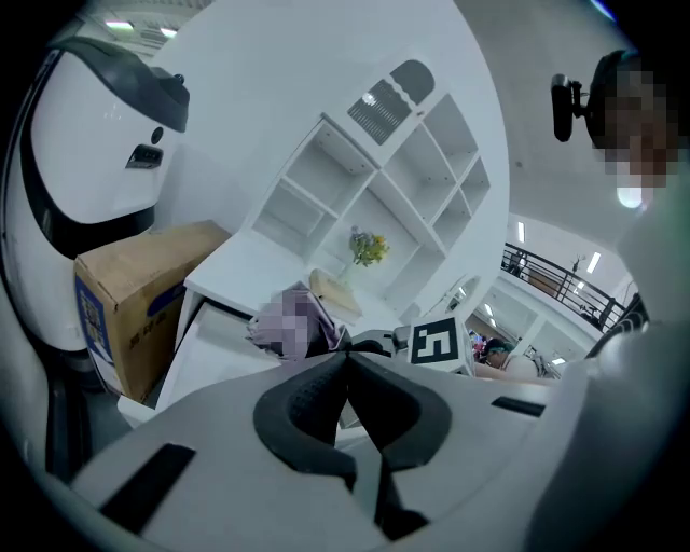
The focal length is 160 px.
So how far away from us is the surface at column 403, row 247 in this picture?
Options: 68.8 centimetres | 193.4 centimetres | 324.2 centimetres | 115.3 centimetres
115.3 centimetres
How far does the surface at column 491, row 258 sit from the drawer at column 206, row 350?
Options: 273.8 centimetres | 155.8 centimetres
273.8 centimetres
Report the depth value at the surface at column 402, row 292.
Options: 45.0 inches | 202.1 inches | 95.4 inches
45.0 inches
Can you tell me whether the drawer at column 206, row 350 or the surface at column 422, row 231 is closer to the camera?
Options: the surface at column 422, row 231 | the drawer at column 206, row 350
the drawer at column 206, row 350
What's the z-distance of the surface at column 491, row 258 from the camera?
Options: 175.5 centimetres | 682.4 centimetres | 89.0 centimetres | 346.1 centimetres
175.5 centimetres
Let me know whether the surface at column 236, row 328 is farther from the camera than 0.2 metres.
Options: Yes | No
Yes
